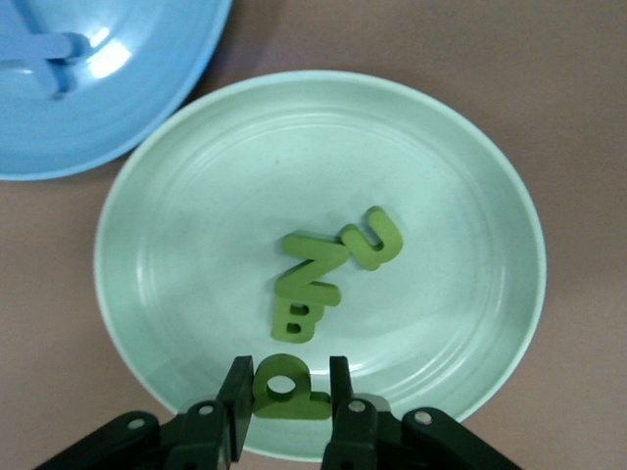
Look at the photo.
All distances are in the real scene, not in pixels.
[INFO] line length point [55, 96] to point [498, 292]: 0.213 meters.
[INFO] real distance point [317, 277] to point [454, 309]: 0.071 meters.
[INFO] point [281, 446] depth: 0.210 meters.
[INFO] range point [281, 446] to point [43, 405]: 0.156 meters.
